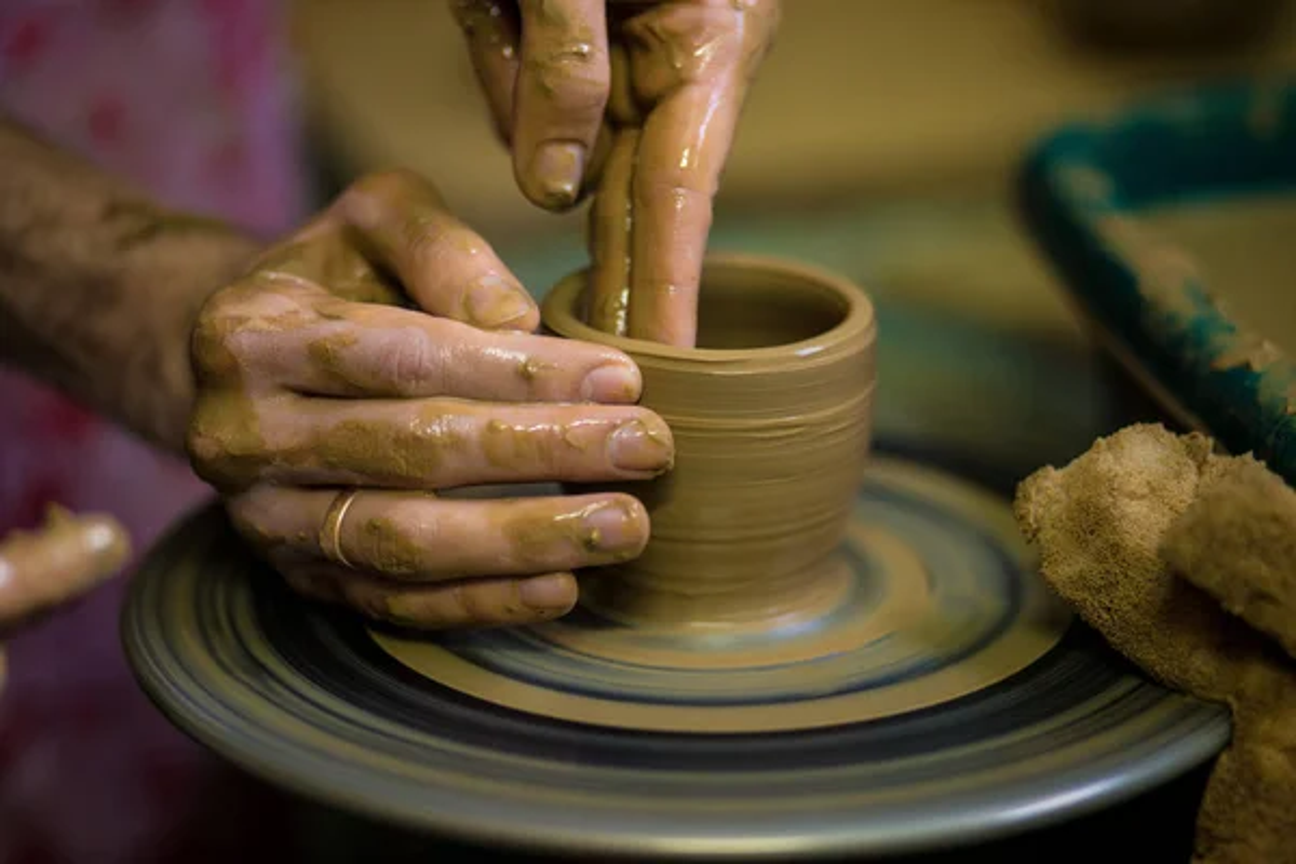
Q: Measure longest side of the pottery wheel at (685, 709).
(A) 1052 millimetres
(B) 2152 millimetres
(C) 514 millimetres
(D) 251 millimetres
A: D
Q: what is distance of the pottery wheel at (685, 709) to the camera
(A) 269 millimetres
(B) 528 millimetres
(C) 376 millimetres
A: B
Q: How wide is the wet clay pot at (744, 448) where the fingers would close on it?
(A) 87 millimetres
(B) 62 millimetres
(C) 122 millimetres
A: A
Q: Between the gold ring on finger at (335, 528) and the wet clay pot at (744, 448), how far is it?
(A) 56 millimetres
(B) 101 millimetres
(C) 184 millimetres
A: B
